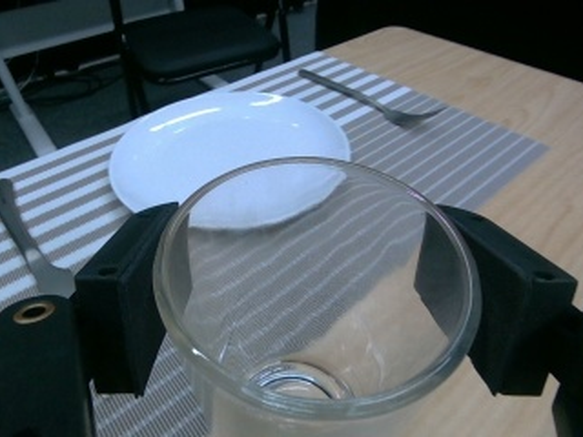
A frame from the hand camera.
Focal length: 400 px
* **camera proximity the surface at (328, 228) vs the white plate at (230, 148):** surface at (328, 228)
* **which nearer the surface at (357, 246) vs the surface at (410, 86):** surface at (357, 246)
* **the surface at (319, 164) depth (m):** 0.10
